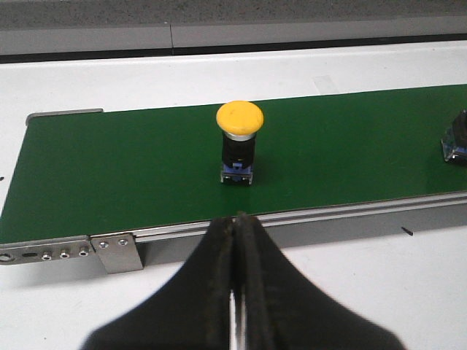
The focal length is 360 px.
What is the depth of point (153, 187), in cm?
32.9
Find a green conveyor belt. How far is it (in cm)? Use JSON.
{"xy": [96, 173], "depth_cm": 33.7}
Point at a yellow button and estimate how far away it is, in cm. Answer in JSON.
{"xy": [241, 118], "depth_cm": 27.6}
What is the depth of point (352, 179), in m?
0.342
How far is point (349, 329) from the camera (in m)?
0.062
